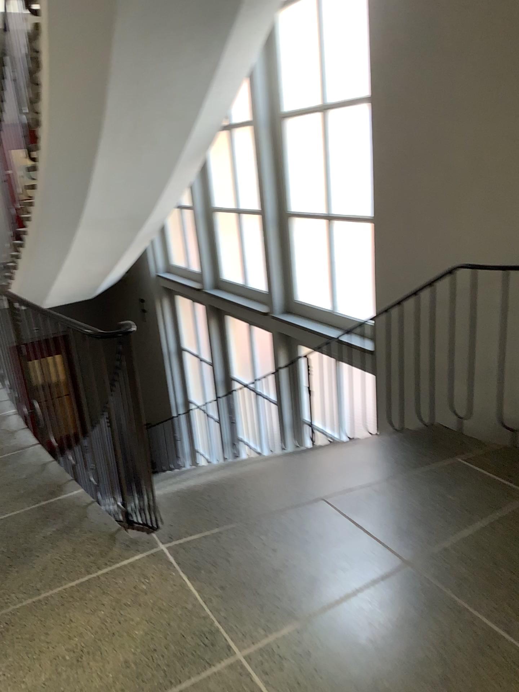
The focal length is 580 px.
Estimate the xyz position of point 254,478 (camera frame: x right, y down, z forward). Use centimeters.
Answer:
(-3, 66, 283)

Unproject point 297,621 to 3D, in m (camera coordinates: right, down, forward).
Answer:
(0.12, 0.93, 1.94)

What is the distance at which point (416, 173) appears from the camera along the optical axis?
3574 mm

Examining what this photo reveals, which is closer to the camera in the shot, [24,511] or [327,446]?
[24,511]

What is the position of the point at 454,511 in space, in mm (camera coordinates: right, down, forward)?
(819, 706, 2438)

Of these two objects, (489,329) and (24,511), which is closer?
(24,511)

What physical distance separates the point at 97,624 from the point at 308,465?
1.27m

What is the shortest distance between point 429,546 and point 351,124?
318 centimetres

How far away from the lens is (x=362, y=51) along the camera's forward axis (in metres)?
3.99

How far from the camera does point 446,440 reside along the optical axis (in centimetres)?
307

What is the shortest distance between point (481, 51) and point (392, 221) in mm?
1146

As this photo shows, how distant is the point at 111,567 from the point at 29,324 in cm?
135

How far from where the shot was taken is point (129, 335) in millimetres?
2441

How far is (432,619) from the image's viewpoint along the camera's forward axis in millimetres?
1897

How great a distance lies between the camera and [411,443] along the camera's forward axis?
3.06 meters

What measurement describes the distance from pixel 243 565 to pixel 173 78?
3.32 m

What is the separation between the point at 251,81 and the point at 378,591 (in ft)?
12.7

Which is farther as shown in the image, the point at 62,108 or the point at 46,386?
the point at 62,108

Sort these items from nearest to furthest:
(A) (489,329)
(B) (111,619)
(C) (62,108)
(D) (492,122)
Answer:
(B) (111,619) < (D) (492,122) < (A) (489,329) < (C) (62,108)

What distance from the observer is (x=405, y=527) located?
2359 mm

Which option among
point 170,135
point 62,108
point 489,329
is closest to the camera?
point 489,329

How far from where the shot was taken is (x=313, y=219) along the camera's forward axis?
4977mm

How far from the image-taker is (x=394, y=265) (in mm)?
3914
